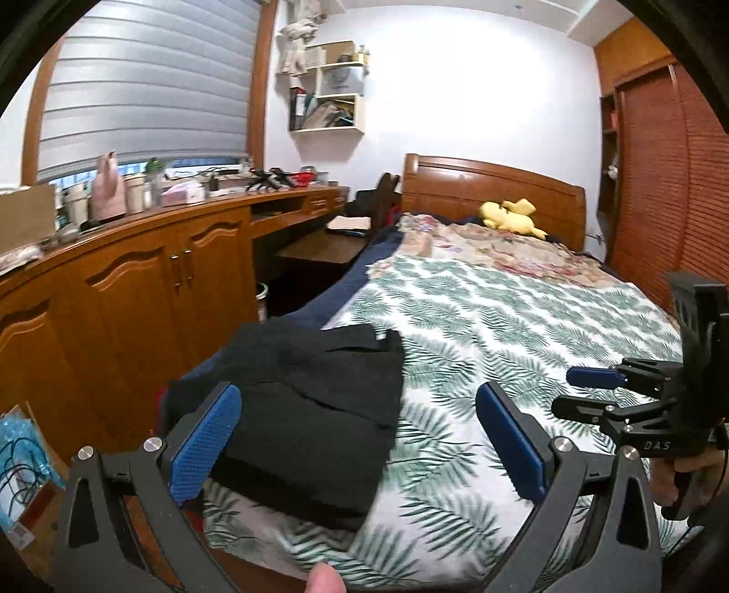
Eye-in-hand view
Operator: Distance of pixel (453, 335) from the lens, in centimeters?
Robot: 55 centimeters
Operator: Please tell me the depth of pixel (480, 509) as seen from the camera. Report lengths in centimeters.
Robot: 21 centimeters
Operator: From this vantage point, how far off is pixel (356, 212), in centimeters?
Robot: 178 centimeters
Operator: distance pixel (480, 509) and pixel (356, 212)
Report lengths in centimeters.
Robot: 178 centimeters
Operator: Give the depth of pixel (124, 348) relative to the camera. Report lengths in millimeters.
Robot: 556 millimeters
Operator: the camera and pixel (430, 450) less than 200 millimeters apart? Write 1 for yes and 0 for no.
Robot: 0
